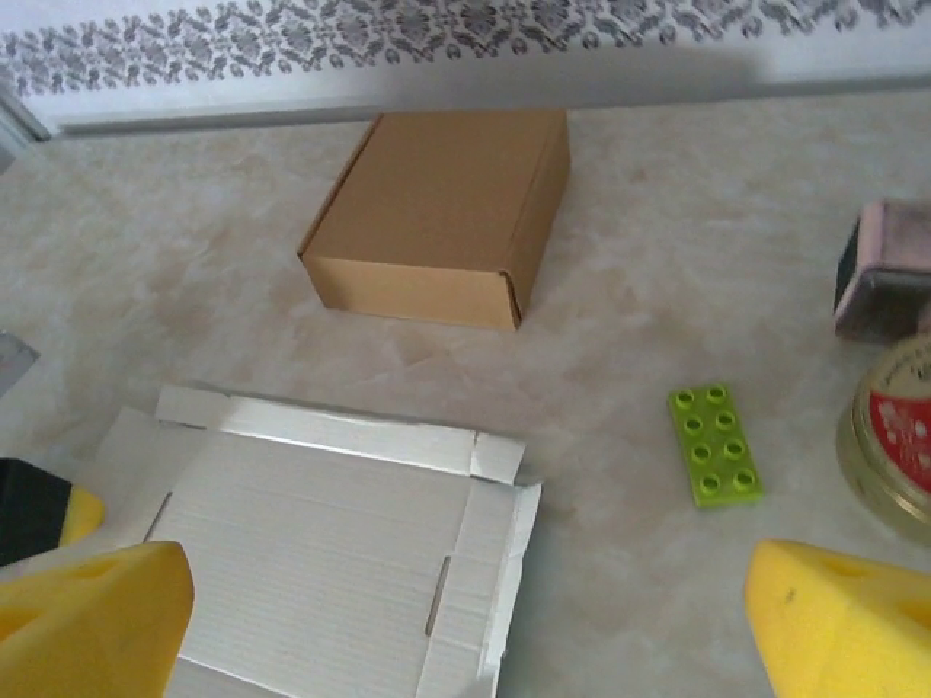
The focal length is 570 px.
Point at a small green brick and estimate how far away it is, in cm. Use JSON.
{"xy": [713, 445], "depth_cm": 28.9}
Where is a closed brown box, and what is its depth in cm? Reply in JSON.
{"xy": [437, 211], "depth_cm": 37.7}
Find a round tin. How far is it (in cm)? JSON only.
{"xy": [889, 452], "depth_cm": 24.3}
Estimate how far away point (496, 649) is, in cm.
27.3
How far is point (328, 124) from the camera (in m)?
0.564
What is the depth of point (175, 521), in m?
0.356
